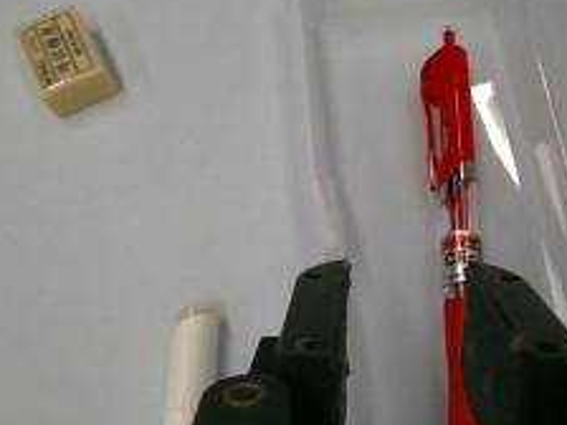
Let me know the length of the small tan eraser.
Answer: 3.5 centimetres
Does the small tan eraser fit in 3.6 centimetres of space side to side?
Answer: yes
